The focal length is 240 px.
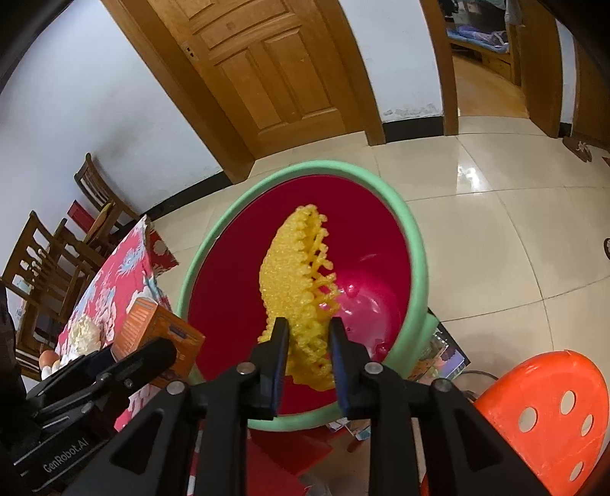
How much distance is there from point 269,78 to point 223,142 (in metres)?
0.476

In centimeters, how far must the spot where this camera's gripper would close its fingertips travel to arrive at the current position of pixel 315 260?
3.9

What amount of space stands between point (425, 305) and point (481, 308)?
61.4 centimetres

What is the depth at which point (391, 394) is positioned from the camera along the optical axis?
0.205 feet

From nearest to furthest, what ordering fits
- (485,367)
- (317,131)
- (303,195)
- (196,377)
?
(196,377)
(303,195)
(485,367)
(317,131)

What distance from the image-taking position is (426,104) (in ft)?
2.819

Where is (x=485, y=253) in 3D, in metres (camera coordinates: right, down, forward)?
(0.602, -0.041, 0.617)

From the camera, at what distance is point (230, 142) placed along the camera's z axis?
4.140 feet

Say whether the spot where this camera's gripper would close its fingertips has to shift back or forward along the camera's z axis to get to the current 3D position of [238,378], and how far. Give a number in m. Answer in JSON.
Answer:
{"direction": "back", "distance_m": 0.058}

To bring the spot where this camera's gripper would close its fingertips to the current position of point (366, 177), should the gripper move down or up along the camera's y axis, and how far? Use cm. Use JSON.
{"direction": "up", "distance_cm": 10.9}

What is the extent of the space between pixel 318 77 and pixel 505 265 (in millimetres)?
1254

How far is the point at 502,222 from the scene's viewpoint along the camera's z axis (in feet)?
2.077

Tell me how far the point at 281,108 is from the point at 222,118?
0.368 metres

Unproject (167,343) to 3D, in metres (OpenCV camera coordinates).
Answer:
(-0.079, 0.045, 0.112)

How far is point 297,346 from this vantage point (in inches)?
4.43

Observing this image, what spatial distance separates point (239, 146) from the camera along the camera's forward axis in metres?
1.342

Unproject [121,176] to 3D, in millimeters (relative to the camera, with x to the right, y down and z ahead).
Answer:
(-1455, -696, 1318)

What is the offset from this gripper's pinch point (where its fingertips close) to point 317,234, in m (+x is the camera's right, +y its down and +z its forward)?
(0.006, -0.054, 0.008)

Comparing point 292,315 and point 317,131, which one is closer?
point 292,315

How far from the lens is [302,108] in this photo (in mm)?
1161

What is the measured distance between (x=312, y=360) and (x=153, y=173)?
180.3 cm

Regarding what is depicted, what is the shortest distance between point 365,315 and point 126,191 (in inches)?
80.43

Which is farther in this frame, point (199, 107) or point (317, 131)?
point (317, 131)

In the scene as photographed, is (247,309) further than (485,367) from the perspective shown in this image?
No

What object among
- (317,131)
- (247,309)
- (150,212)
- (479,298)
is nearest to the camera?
(247,309)

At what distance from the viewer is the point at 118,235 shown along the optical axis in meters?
1.768

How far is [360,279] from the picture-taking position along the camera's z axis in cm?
39.2
